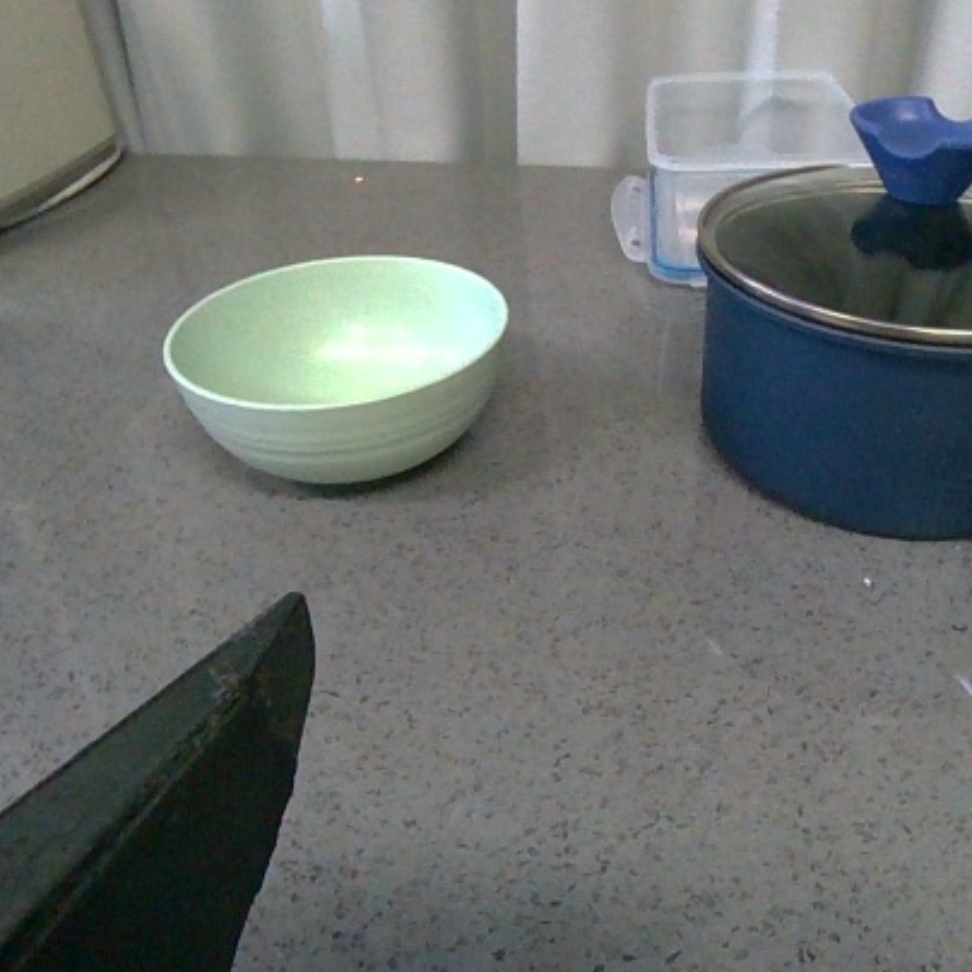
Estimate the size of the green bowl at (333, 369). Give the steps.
Physical span ~ 12.1 cm
Edge pixels: (169, 370), (496, 370)
Span in the image = 496 - 169 = 327 px
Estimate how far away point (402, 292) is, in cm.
42.8
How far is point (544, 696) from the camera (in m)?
0.287
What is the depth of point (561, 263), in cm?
57.9
